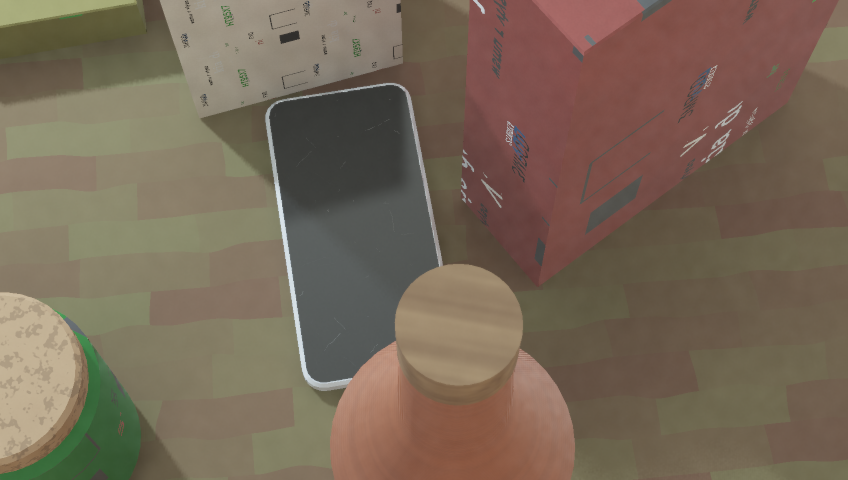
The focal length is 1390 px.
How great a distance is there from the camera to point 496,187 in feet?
2.00

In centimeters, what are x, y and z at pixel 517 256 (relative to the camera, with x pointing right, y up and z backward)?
(4.3, -0.8, -64.5)

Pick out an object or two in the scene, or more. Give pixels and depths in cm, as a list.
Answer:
- phone [349, 221]: 65.4 cm

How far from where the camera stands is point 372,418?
0.40m

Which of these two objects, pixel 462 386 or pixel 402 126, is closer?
pixel 462 386

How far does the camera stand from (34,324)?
0.53 metres

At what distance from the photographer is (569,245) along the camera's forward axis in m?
0.63

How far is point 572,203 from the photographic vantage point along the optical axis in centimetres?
57.6

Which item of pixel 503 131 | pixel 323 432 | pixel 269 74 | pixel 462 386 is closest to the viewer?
pixel 462 386

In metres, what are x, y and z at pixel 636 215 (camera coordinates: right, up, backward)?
(0.101, 0.012, -0.663)

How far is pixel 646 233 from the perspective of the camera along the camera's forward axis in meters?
0.66

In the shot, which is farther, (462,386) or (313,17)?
(313,17)

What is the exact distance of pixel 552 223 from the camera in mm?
580

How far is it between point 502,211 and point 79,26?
23.2 cm

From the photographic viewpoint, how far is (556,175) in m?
0.54

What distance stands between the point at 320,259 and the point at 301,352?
0.149ft

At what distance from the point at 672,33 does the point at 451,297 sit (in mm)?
201
